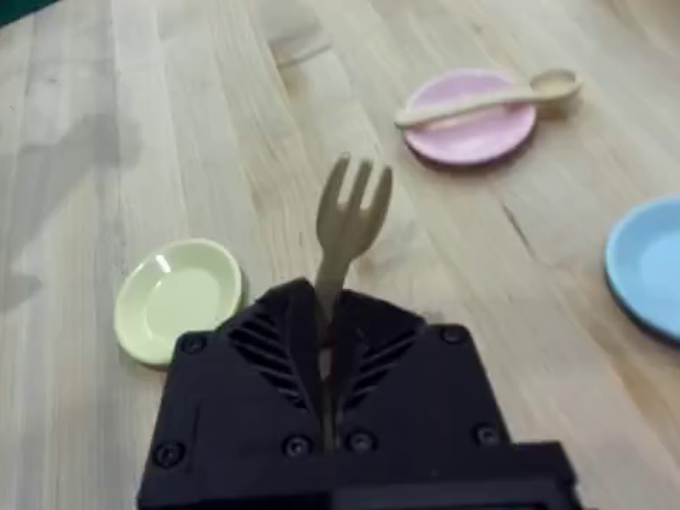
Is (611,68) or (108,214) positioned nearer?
(611,68)

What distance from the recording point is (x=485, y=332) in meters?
0.26

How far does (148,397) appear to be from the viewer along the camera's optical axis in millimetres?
277

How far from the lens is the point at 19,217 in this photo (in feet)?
1.24

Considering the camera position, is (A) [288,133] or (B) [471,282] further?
(A) [288,133]

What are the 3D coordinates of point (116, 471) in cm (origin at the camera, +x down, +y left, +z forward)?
(11.0, 11.3, 26.0)

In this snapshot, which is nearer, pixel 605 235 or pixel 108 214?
pixel 605 235

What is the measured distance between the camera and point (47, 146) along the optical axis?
16.34 inches

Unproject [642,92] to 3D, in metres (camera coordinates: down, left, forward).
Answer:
(-0.096, -0.179, 0.312)

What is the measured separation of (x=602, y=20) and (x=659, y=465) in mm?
283

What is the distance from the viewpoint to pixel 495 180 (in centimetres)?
30.1

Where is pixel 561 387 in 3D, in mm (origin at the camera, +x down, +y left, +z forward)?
(59, -98, 235)

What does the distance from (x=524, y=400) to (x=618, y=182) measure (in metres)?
0.13

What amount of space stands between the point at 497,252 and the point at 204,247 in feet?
0.55

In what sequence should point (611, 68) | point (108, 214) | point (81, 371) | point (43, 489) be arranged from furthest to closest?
point (108, 214) → point (611, 68) → point (81, 371) → point (43, 489)

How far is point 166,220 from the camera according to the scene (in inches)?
13.48

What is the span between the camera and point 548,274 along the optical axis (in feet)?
0.87

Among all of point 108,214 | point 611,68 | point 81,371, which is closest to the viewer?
point 81,371

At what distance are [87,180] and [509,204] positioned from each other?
0.30 meters

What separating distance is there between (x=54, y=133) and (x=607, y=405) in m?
0.44

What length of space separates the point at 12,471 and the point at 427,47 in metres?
0.37

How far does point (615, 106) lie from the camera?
31.1cm

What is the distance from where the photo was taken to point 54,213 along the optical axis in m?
0.37
